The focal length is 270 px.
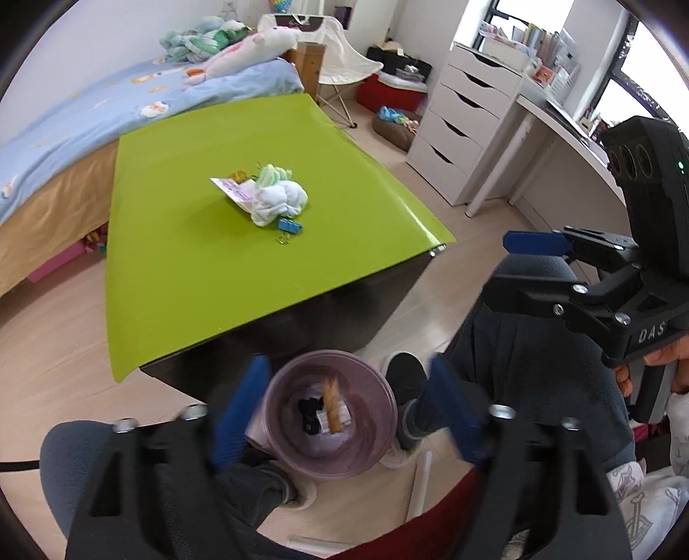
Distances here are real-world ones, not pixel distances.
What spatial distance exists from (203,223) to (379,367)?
1.698 ft

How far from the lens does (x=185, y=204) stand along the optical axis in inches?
11.58

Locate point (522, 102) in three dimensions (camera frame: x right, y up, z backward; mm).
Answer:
(599, 649, -582)

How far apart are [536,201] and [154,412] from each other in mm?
1847

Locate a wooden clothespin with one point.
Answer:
(332, 406)

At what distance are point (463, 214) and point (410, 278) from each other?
0.876 m

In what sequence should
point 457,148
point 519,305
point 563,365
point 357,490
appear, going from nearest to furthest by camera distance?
point 519,305 < point 563,365 < point 357,490 < point 457,148

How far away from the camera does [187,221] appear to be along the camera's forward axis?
0.920 feet

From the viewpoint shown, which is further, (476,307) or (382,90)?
(382,90)

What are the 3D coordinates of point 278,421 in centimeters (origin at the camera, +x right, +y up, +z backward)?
(-13.4, -25.1, -45.8)

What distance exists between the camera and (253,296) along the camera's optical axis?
250mm

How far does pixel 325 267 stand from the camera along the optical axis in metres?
0.286

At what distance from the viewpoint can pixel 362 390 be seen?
1.566 ft

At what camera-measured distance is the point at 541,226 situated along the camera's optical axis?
1181 millimetres

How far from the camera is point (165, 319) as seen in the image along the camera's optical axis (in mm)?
215

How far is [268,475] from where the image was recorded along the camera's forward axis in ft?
1.005

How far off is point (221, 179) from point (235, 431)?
0.309 meters

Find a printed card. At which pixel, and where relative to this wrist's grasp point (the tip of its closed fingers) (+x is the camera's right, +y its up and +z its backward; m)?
[231, 190], offset (-0.138, 0.155, -0.146)

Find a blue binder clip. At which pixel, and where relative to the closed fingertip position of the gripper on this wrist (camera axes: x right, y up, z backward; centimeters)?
(289,227), offset (-6.7, 11.0, -16.5)

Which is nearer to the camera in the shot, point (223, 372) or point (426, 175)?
point (223, 372)

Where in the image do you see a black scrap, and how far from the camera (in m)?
[308,414], 0.511 m
